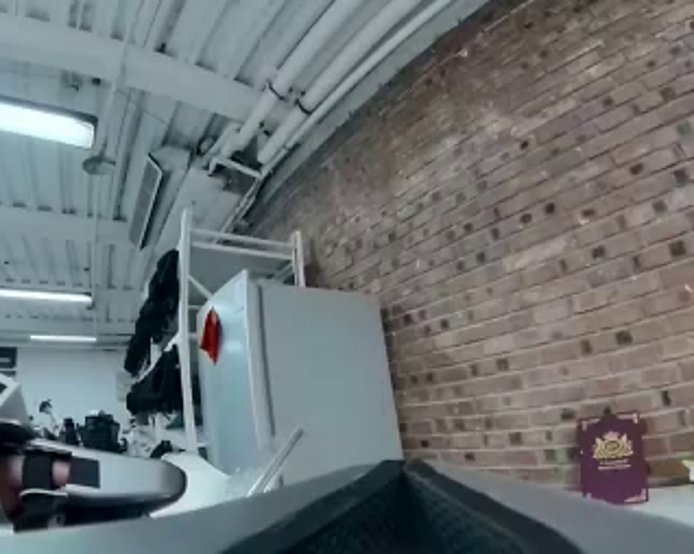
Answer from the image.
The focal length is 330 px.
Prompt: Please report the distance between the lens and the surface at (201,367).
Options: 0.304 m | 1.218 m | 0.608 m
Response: 1.218 m

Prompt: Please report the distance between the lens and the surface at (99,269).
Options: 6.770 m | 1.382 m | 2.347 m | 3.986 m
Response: 3.986 m

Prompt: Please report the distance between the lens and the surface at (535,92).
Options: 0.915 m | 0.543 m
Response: 0.915 m

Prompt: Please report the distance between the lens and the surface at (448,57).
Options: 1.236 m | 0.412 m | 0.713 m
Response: 1.236 m

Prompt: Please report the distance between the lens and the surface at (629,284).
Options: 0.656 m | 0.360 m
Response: 0.656 m

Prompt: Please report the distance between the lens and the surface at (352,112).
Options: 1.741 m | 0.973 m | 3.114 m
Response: 1.741 m

